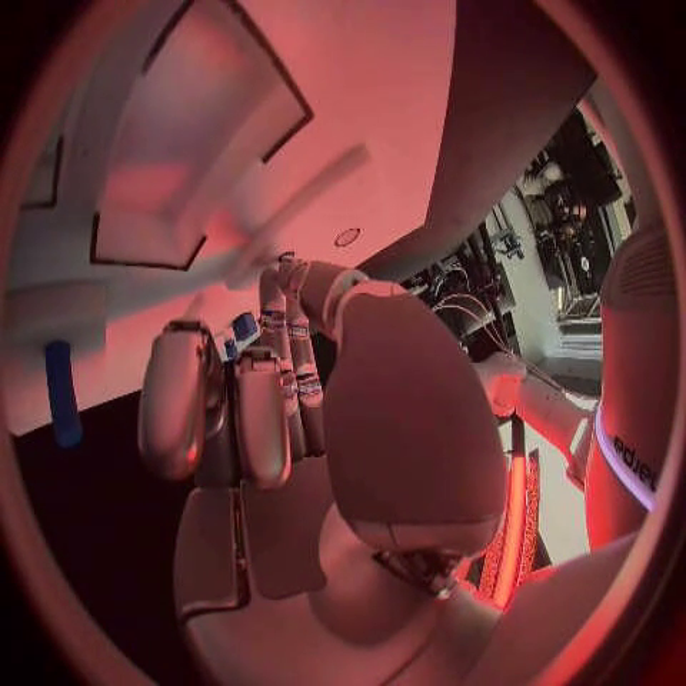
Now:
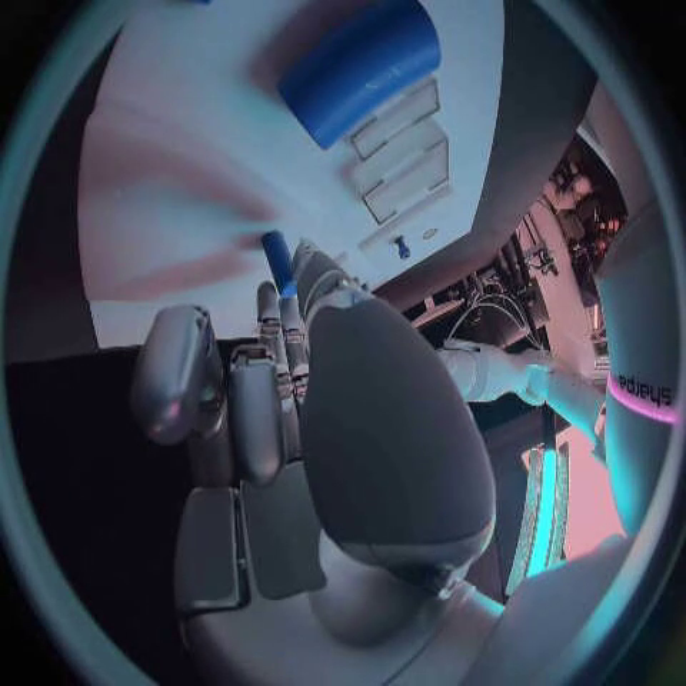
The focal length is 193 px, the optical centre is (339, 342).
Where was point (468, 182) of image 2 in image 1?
[407, 142]
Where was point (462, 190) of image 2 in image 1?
[398, 159]
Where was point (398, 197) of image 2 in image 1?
[196, 210]
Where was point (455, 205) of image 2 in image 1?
[389, 186]
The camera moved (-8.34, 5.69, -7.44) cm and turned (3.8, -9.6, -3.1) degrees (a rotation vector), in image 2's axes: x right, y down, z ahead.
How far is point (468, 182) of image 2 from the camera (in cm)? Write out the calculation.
Same point in image 1: (407, 142)
Lens distortion: too large to triangulate
Depth by eye ≈ 15.7 cm
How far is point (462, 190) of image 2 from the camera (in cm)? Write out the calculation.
Same point in image 1: (398, 159)
Lens distortion: too large to triangulate
Depth by eye ≈ 16.8 cm
